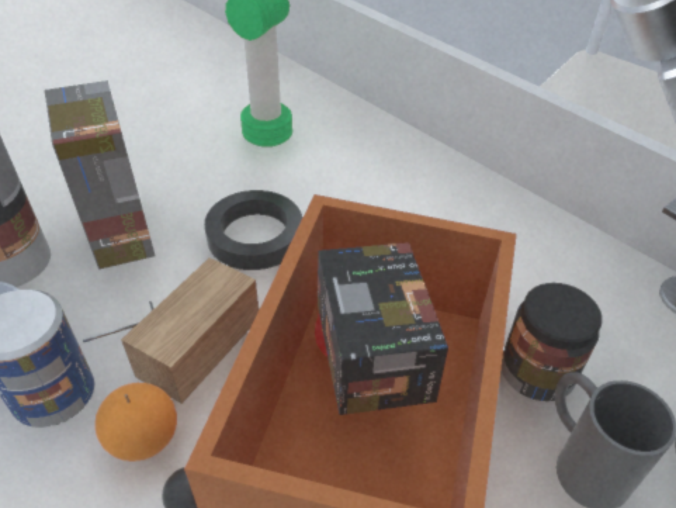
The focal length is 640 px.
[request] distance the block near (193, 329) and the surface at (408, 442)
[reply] 8.7 inches
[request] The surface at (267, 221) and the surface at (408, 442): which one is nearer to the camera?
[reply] the surface at (408, 442)
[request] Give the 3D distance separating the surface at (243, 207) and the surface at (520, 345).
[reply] 14.7 inches
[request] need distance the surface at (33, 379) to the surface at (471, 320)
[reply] 16.4 inches
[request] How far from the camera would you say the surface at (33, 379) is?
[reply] 20.9 inches
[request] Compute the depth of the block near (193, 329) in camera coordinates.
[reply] 23.2 inches
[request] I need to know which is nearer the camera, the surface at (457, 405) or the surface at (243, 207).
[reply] the surface at (457, 405)
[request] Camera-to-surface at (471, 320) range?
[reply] 26.5 inches
